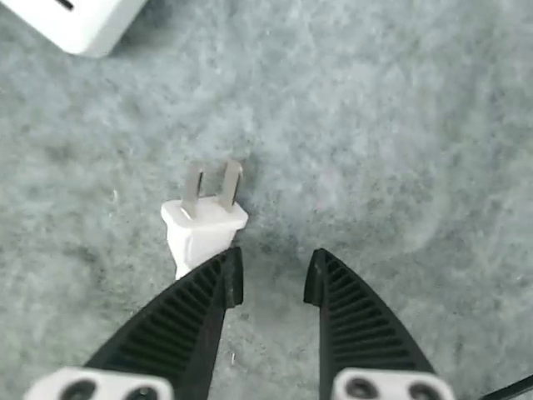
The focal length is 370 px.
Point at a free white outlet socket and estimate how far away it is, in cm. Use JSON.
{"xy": [87, 28], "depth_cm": 8.6}
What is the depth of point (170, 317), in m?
0.094
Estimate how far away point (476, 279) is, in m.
0.141
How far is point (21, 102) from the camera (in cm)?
10.7
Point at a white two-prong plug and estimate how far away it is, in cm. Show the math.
Pixel: (202, 225)
Endpoints: (166, 224), (247, 214)
Apparent size = sqrt((247 - 166)**2 + (224 - 214)**2) = 82 px
Actual size ~ 2.5 cm
Distance from the camera = focal length * actual size / apparent size = 370 * 2.5 / 82 = 11.3 cm
